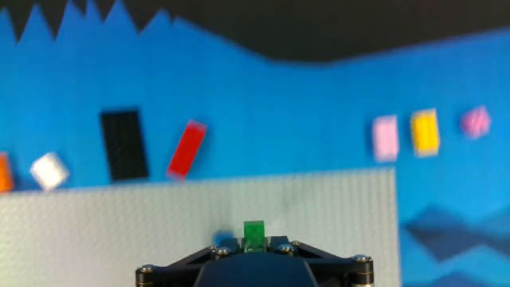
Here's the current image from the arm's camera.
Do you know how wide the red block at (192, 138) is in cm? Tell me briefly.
Measured across, the red block at (192, 138) comes to 1.6 cm.
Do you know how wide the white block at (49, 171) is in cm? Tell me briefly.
Measured across, the white block at (49, 171) comes to 2.6 cm.
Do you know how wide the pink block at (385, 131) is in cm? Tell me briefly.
Measured across, the pink block at (385, 131) comes to 2.0 cm.
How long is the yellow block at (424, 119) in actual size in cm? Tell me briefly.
The object referred to as the yellow block at (424, 119) is roughly 3.9 cm long.
